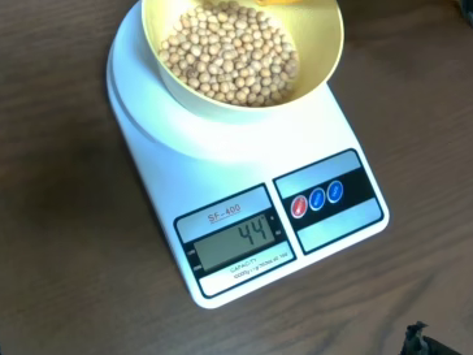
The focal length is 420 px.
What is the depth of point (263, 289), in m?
0.287
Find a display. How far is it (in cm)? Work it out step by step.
Location: (248, 236)
Opposite edges: (199, 257), (269, 227)
Size in the image = √((269 − 199)² + (257 − 227)²) = 76 px
Real size ≈ 5.1 cm
Depth = focal length × real size / size in the image = 420 × 5.1 / 76 = 28.2 cm
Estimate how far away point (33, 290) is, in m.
0.268
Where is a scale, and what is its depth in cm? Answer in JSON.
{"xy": [264, 190], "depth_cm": 28.2}
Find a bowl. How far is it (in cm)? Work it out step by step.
Location: (309, 17)
Opposite edges: (152, 50), (341, 50)
Size in the image = 341 − 152 = 189 px
Real size ≈ 11.3 cm
Depth = focal length × real size / size in the image = 420 × 11.3 / 189 = 25.1 cm
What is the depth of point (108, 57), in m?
0.317
